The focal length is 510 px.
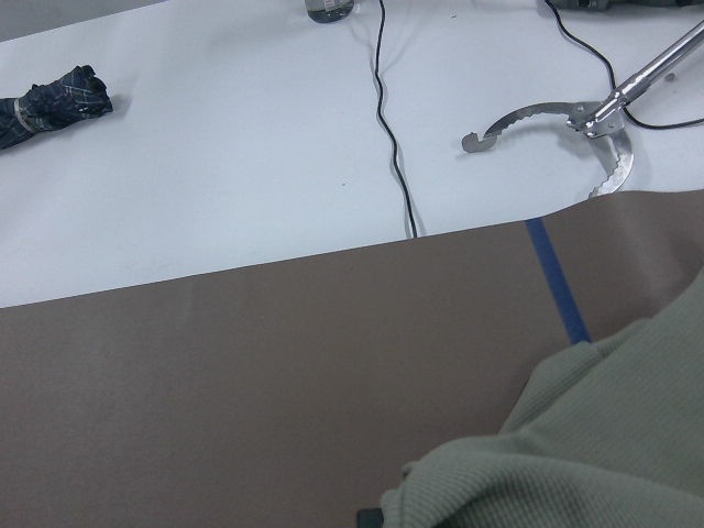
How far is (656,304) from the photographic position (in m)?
0.282

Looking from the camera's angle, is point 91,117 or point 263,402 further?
point 91,117

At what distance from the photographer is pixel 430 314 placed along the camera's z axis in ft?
1.006

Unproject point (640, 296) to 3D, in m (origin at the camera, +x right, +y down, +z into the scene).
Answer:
(0.161, 0.016, 0.286)

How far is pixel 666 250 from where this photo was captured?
299 millimetres

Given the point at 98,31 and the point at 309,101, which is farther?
the point at 98,31

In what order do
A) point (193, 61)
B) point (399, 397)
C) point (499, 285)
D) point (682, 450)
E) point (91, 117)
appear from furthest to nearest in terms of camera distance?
1. point (193, 61)
2. point (91, 117)
3. point (499, 285)
4. point (399, 397)
5. point (682, 450)

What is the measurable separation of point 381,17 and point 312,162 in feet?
0.952

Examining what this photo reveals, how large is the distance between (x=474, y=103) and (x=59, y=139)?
53.5cm

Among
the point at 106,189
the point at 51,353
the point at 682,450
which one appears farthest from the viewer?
the point at 106,189

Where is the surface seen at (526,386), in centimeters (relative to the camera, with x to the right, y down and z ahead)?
(9.1, 6.3, 26.8)

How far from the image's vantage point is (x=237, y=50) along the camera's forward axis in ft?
2.386

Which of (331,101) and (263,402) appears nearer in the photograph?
(263,402)

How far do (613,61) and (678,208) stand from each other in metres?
0.334

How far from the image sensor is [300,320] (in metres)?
0.321

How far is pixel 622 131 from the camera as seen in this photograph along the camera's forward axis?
0.483 m

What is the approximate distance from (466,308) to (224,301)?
0.517ft

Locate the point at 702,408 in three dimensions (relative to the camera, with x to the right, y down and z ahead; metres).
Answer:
(0.156, 0.063, 0.227)

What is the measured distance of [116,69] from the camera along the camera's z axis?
29.84 inches

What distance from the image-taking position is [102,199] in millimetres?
587

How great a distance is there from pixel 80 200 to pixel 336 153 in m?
0.303

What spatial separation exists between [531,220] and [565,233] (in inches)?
0.89

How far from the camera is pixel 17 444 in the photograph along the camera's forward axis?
1.015 ft
